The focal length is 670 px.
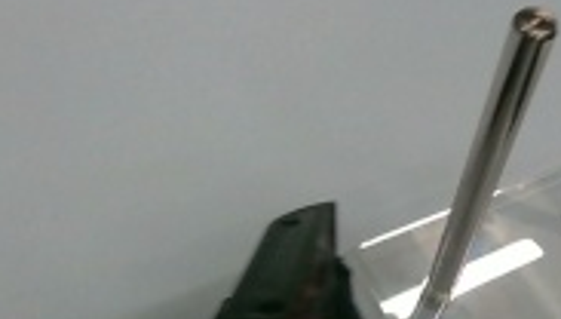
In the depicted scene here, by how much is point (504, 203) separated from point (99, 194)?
0.301ft

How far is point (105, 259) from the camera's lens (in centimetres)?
14.3

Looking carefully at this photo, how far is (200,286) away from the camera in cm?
13.8

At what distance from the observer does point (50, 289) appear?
13.8 centimetres

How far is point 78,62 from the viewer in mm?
180

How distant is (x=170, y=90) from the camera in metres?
0.175

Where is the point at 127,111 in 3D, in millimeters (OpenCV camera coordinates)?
(-35, -11, 170)

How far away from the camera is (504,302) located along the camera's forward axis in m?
0.136

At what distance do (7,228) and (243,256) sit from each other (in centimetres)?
4.8

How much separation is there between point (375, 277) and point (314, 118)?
0.048 meters

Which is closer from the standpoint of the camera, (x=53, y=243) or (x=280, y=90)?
(x=53, y=243)

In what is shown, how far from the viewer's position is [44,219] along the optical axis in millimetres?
149

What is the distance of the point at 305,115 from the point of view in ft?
0.558

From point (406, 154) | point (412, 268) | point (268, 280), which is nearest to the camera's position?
point (268, 280)

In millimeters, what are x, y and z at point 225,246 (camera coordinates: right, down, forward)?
(-11, 19, 145)

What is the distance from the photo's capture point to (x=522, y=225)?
0.488ft

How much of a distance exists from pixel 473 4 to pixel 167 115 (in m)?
0.098

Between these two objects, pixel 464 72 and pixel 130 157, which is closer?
pixel 130 157

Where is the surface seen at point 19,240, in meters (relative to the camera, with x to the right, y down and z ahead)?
(-0.052, 0.017, 0.146)

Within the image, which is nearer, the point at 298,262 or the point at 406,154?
the point at 298,262

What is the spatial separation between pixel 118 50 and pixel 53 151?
0.115ft

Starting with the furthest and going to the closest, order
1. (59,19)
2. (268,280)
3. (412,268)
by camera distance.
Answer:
(59,19) > (412,268) > (268,280)
